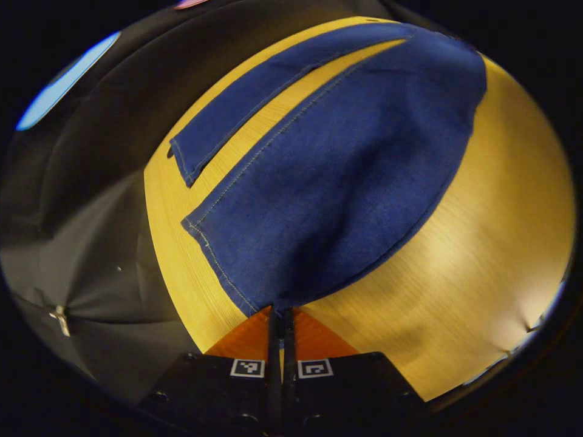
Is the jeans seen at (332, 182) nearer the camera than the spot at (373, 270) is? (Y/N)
N
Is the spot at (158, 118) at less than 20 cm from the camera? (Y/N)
N
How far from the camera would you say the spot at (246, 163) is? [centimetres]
about 18.9 cm
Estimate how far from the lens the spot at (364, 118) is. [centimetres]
about 13.7 cm
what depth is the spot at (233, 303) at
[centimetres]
about 17.0 cm
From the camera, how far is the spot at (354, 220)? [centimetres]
about 13.0 cm
